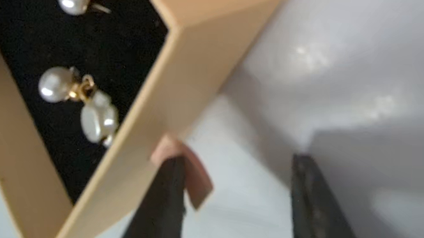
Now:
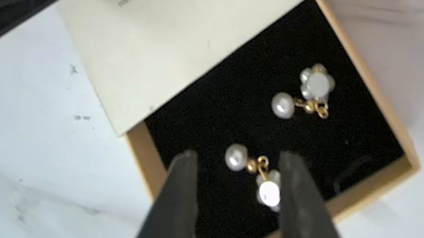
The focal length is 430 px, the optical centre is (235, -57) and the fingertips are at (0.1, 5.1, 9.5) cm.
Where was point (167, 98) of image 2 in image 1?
out of view
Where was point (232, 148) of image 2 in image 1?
[46, 75]
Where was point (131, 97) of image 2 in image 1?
out of view
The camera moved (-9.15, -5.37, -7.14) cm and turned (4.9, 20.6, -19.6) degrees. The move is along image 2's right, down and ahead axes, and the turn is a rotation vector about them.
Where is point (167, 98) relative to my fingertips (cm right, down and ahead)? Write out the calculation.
In image 1: out of view, so can't triangulate
Depth by eye ≈ 15.6 cm
Right of the camera ≈ -2.5 cm
Down from the camera ≈ 5.3 cm
From the fingertips = (right, down, depth) - fingertips = (-2.5, 5.3, 15.6) - (0.1, 5.1, 9.5) = (-2.6, 0.2, 6.1) cm
Between the fingers? no
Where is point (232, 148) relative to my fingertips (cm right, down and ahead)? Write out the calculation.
In image 1: (46, 75)
Lens distortion: small
Corrected for the turn = (46, 75) rotated by (-4.9, -20.6, 19.6) degrees = (-251, 35)
Shift in x = -251 - 232 = -483 px
Pixels from centre = -251 - 235 = -486 px
Depth = (focal length × move right - pixels from centre × move ahead) / shift = (430 × (-9.15) - (-486) × (-7.14)) / (-483) = (-3934.5 - 3470.04) / (-483) = -7404.54 / (-483) = 15.3 cm
Right of the camera ≈ -0.1 cm
Down from the camera ≈ 6.8 cm
From the fingertips = (right, down, depth) - fingertips = (-0.1, 6.8, 15.3) - (0.1, 5.1, 9.5) = (-0.2, 1.7, 5.8) cm
Between the fingers? no
